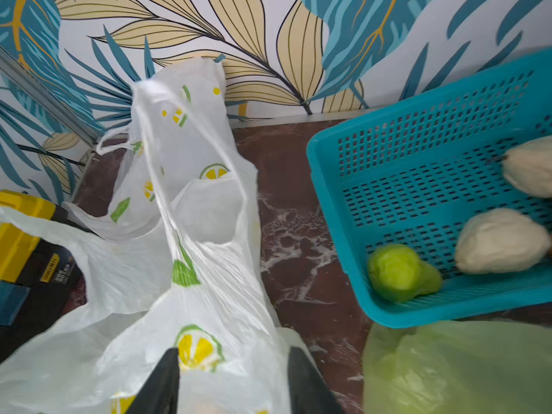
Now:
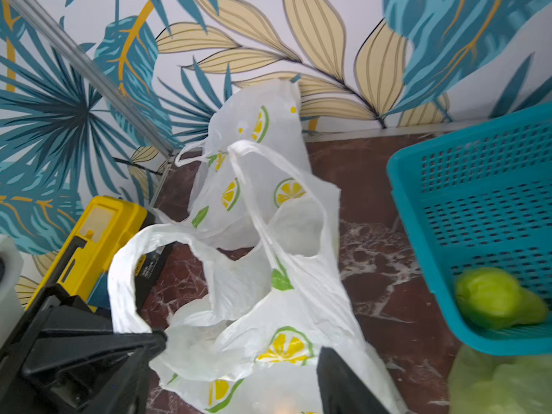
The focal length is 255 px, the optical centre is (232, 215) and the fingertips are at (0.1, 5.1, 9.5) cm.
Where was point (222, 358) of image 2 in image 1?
[113, 372]
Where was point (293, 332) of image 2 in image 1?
[201, 332]
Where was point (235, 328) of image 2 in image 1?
[128, 334]
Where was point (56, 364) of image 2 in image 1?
out of view
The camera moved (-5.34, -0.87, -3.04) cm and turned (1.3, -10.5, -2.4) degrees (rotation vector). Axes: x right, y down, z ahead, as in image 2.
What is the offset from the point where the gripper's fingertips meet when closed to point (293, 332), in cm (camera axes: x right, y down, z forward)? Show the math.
In image 1: (201, 332)
Lens distortion: small
Corrected for the turn = (201, 332) rotated by (-1.3, 10.5, 2.4) degrees = (243, 338)
Disparity in x = 243 - 293 = -50 px
Pixels from centre = 243 - 232 = 11 px
Depth = (focal length * move right - pixels from centre * move ahead) / disparity = (255 * (-5.34) - 11 * (-3.04)) / (-50) = (-1361.7 - (-33.44)) / (-50) = -1328.26 / (-50) = 26.6 cm
Right of the camera: about 6.5 cm
Down from the camera: about 11.3 cm
Offset = (right, down, depth) - fingertips = (6.5, 11.3, 26.6) - (0.1, 5.1, 9.5) = (6.4, 6.2, 17.1) cm
Between the fingers? no
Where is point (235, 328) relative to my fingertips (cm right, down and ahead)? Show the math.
In image 1: (128, 334)
Lens distortion: small
Corrected for the turn = (128, 334) rotated by (-1.3, 10.5, 2.4) degrees = (174, 331)
Disparity in x = 174 - 235 = -61 px
Pixels from centre = 174 - 232 = -58 px
Depth = (focal length * move right - pixels from centre * move ahead) / disparity = (255 * (-5.34) - (-58) * (-3.04)) / (-61) = (-1361.7 - 176.32) / (-61) = -1538.02 / (-61) = 25.2 cm
Right of the camera: about 0.3 cm
Down from the camera: about 10.3 cm
Offset = (right, down, depth) - fingertips = (0.3, 10.3, 25.2) - (0.1, 5.1, 9.5) = (0.2, 5.2, 15.7) cm
Between the fingers? no
